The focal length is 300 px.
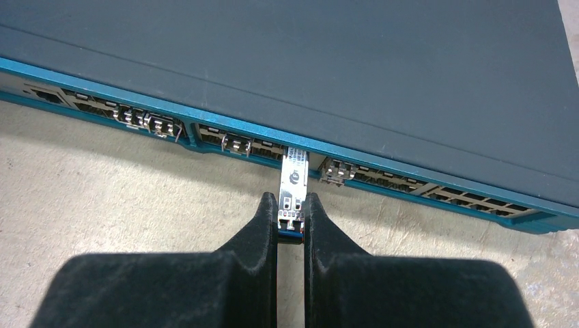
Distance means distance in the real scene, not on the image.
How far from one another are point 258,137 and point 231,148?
17 millimetres

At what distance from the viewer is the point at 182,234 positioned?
0.155 m

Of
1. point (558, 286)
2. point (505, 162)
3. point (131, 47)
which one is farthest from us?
point (558, 286)

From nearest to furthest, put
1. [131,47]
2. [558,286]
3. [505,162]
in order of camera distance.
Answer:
1. [131,47]
2. [505,162]
3. [558,286]

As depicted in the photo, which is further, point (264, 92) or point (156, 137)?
point (156, 137)

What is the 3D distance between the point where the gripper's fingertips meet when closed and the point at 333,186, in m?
0.045

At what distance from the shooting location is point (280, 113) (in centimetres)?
14.4

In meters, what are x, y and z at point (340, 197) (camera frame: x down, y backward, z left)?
(0.018, -0.180, -0.027)

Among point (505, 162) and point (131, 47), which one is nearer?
point (131, 47)

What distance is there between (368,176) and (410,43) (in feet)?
0.285

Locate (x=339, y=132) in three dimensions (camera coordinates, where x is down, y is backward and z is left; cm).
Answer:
(-1.7, -14.7, -2.2)

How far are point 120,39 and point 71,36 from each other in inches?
0.81

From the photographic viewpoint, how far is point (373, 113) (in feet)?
0.510

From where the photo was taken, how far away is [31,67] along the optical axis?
127 millimetres

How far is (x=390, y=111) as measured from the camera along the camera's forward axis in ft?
0.520

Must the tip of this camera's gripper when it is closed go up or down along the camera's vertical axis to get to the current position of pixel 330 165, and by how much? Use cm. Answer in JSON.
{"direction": "up", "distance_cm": 2.8}

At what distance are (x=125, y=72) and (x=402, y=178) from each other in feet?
0.482

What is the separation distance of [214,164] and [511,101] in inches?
7.23

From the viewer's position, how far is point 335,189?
0.181 metres

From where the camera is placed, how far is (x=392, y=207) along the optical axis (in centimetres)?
18.5

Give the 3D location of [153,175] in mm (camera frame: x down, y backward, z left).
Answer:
(4, -162, 77)

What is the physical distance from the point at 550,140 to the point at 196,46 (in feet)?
0.682

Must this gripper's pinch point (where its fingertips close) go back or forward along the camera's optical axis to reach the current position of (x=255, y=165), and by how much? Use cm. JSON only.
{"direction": "forward", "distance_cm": 2.8}

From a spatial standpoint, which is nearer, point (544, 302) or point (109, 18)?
point (109, 18)

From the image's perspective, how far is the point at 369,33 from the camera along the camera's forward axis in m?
0.177

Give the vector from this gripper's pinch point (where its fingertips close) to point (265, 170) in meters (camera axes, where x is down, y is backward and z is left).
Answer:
(-0.025, -0.028, 0.016)

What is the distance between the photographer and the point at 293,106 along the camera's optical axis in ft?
0.483
